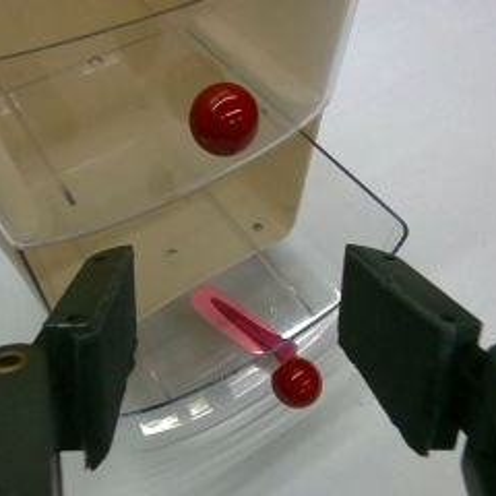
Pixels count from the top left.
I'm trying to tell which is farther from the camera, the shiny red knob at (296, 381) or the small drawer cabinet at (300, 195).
The small drawer cabinet
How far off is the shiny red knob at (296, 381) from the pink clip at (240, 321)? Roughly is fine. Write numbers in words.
Eight centimetres
